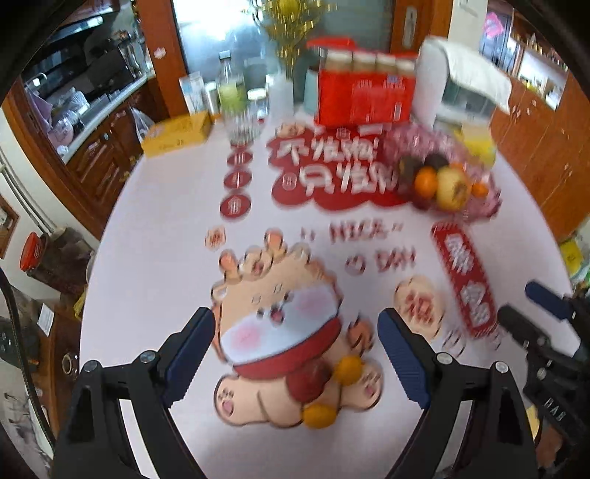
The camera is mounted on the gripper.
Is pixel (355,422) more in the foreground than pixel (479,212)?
Yep
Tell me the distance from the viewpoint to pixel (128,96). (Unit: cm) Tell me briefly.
Pixel (128,96) lies at roughly 105.5 cm from the camera.
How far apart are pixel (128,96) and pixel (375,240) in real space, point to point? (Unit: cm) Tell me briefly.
The Euclidean distance from pixel (128,96) to pixel (375,240) measures 190.9 cm.
